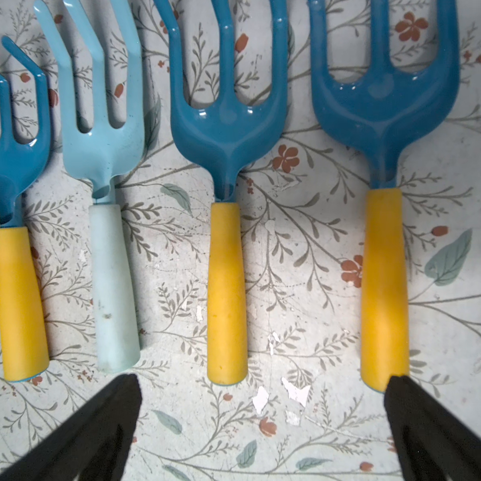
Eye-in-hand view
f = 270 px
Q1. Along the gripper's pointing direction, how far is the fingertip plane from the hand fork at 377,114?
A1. 95 millimeters

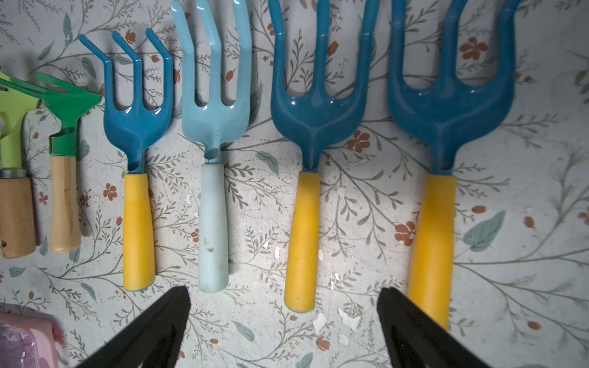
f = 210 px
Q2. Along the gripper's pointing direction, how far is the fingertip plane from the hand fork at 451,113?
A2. 82 millimeters

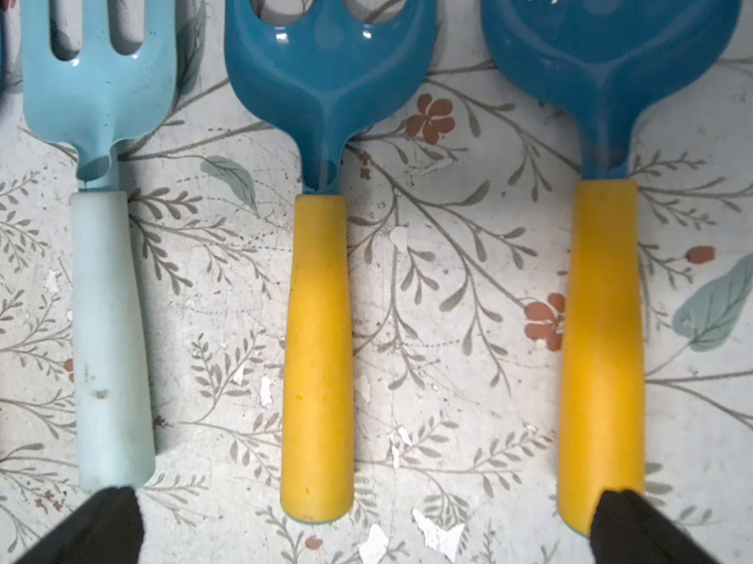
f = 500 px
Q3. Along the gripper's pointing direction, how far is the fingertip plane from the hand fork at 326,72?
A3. 109 millimeters

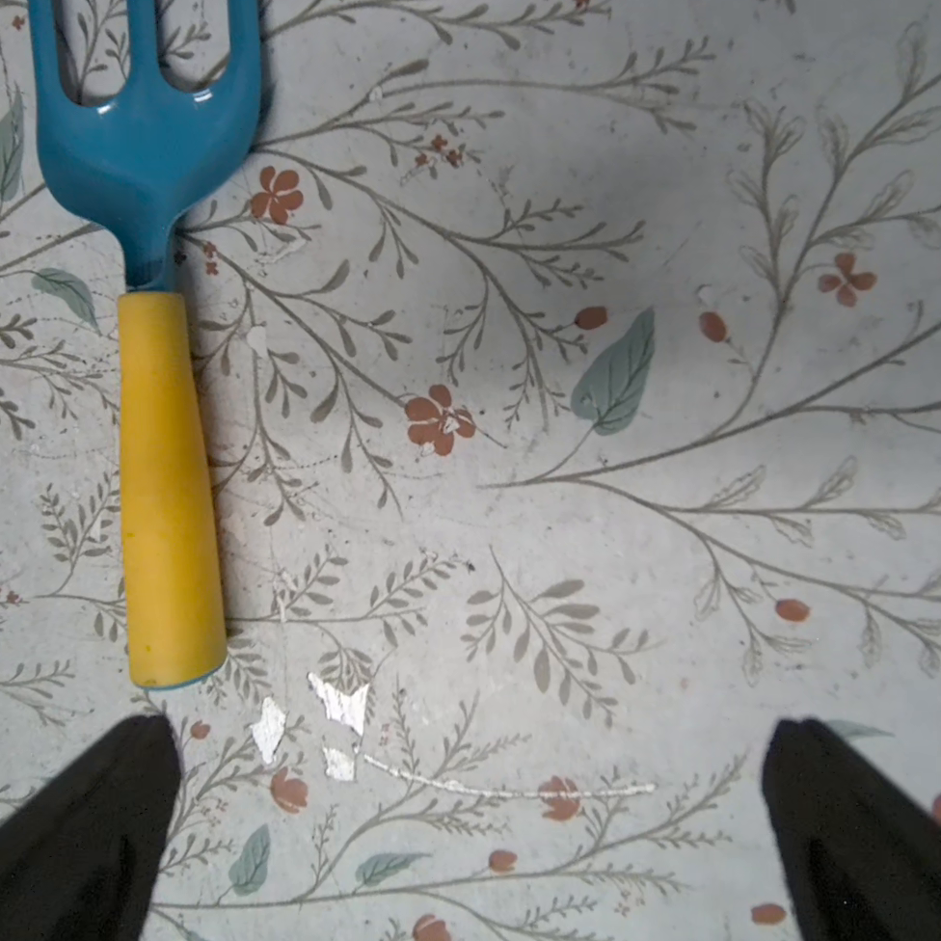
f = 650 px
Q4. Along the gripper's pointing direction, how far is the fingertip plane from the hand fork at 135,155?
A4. 133 millimeters

